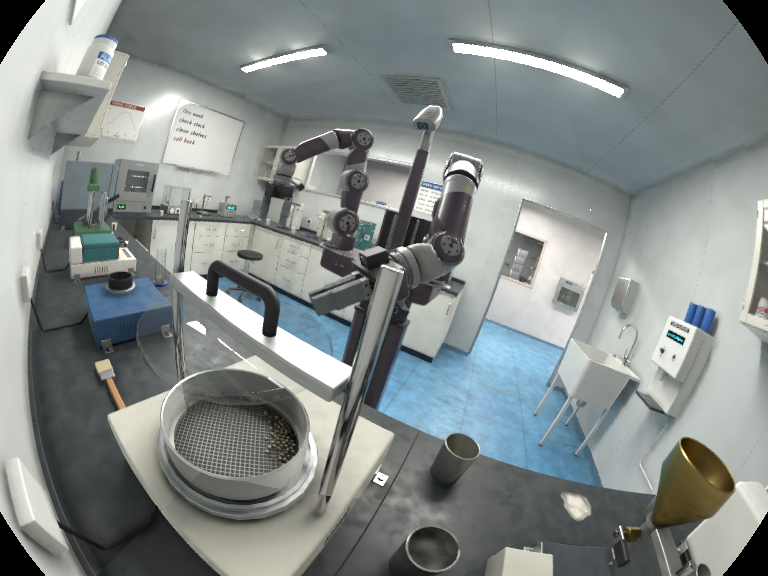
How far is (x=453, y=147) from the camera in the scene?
9.804 ft

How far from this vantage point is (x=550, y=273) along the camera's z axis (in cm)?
463.2

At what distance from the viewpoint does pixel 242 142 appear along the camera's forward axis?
335.5 centimetres

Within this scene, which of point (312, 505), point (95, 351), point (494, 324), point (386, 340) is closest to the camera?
point (312, 505)

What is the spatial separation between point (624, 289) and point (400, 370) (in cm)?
244.8

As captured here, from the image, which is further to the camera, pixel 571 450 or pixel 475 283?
pixel 475 283

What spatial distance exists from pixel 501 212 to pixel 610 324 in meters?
1.841

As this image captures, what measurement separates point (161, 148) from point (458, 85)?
349.1cm

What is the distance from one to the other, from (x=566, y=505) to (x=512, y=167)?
10.778 feet

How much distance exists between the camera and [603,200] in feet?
7.722

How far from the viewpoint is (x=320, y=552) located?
0.815 ft

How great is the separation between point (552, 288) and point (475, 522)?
17.660 feet

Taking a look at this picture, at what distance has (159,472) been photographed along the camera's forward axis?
192 millimetres

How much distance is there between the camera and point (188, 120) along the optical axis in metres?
2.371

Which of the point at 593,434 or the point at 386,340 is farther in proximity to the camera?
the point at 593,434

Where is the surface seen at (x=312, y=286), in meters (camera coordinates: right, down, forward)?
(-0.874, -0.018, 3.196)

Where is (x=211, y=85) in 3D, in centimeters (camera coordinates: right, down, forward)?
(-236.9, -278.0, 238.2)

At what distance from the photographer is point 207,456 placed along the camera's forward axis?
0.786 ft

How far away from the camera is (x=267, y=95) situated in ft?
9.277

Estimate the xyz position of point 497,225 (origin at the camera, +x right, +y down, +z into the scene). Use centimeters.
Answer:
(134.9, -74.3, 293.1)

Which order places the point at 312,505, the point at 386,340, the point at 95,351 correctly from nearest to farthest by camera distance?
1. the point at 312,505
2. the point at 95,351
3. the point at 386,340

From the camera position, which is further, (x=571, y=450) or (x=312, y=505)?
(x=571, y=450)

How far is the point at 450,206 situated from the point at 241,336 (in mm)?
401
